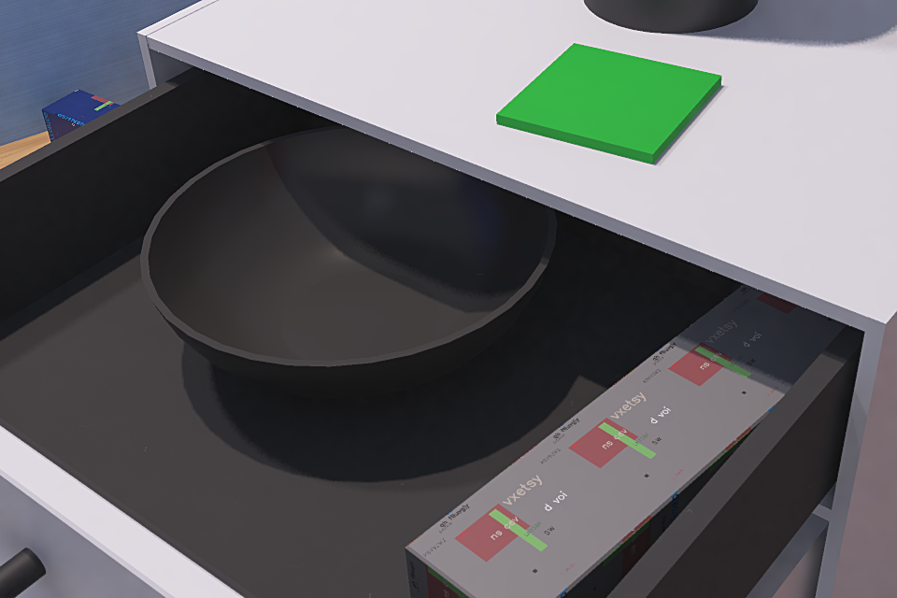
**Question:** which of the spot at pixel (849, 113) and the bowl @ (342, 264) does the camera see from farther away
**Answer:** bowl @ (342, 264)

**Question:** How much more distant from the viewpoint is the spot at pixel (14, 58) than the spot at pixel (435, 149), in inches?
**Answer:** 26.1

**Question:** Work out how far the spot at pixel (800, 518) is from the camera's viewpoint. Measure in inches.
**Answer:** 16.5

